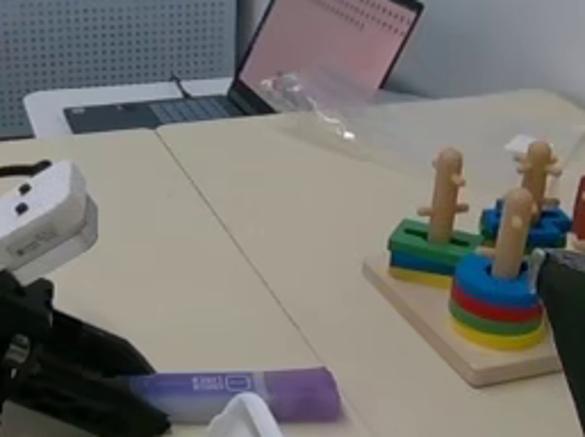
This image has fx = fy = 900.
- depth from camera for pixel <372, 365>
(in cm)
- Close to 49.7 centimetres.
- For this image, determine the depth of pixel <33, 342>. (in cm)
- It's roughly 38.2 centimetres from the lens.
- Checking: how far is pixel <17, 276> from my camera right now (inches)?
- Close to 14.8 inches.
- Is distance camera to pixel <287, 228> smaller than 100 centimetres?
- yes
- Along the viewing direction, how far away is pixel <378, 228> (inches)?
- Approximately 25.3 inches.
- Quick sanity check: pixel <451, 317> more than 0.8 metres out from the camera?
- no
